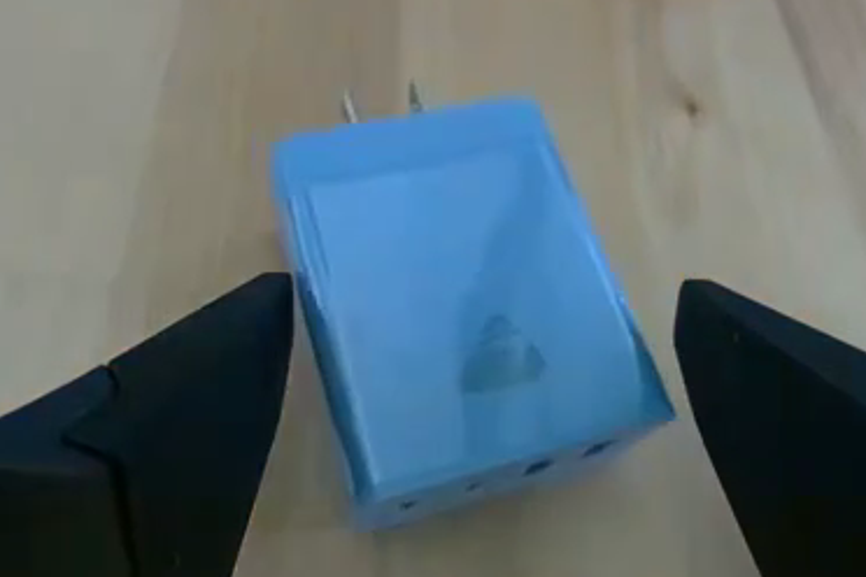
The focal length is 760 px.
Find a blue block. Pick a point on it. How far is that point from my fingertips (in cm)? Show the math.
Where the fingertips would meet: pixel (482, 309), depth: about 11.0 cm
Blue block: pixel (485, 364), depth: about 10.0 cm
Forward = object depth - fingertip depth = 10.0 - 11.0 = -1.0 cm
Right of the fingertips: about 0.0 cm
Down from the fingertips: about 0.6 cm
Distance = sqrt(forward^2 + right^2 + down^2) = sqrt((-1.0)^2 + 0.0^2 + 0.6^2) = 1.2 cm
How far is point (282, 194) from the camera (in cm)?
11.3
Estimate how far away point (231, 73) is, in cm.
15.7
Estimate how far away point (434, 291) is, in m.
0.105
